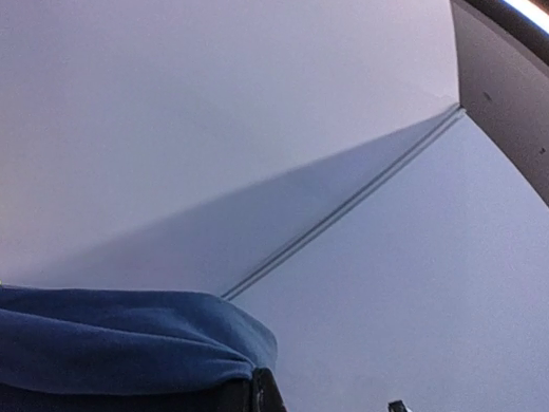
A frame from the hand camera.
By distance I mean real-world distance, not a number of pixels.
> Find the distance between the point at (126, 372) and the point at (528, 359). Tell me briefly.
Looks like 922 mm.
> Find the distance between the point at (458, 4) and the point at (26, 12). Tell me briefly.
Looks like 2881 mm.
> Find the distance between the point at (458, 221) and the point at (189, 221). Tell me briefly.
Looks like 651 mm.
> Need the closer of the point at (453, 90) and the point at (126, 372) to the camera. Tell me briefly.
The point at (126, 372) is in front.
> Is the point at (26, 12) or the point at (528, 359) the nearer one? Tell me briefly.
Pretty sure it's the point at (26, 12).
